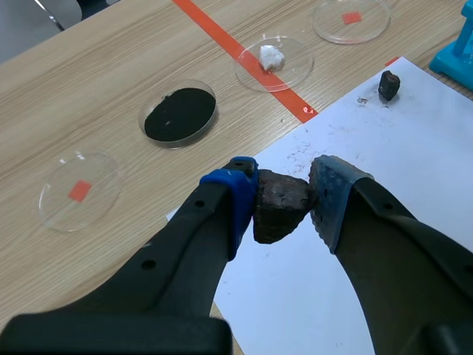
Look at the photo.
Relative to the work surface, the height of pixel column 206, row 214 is 0.177 meters.
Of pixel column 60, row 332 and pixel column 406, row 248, pixel column 406, row 248 is lower.
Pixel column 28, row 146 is 0.000 meters above the work surface.
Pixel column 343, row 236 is 0.148 meters above the work surface.
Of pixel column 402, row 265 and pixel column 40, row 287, pixel column 40, row 287 is lower.
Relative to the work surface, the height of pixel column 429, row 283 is 0.178 meters.
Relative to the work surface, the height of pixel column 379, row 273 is 0.160 meters.
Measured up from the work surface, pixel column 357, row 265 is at 0.149 meters.
